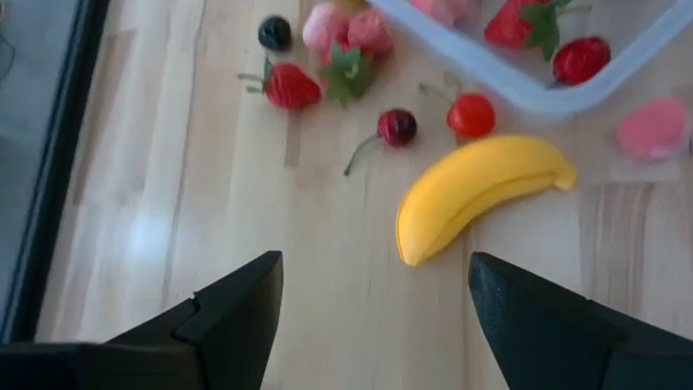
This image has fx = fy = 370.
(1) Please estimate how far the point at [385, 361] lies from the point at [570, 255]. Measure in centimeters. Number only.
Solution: 11.1
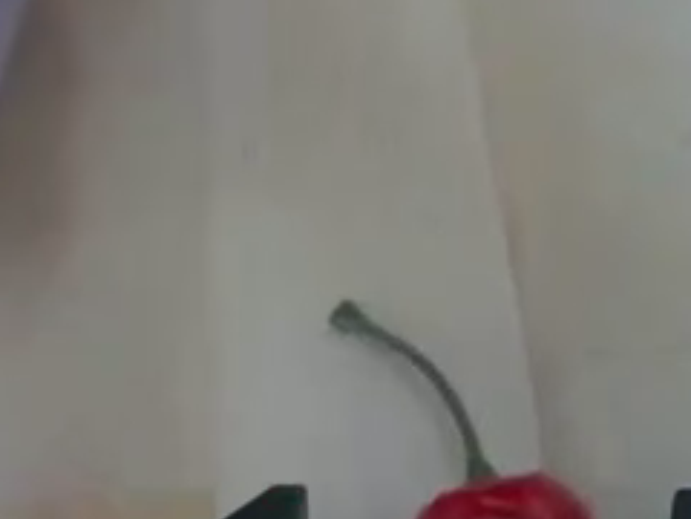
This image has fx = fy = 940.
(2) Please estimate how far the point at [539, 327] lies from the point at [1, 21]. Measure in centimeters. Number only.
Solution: 9.0
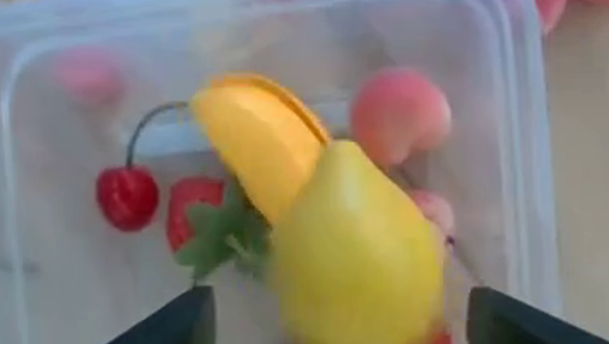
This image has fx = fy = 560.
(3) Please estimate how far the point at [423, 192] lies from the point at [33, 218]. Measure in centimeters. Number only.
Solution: 16.3
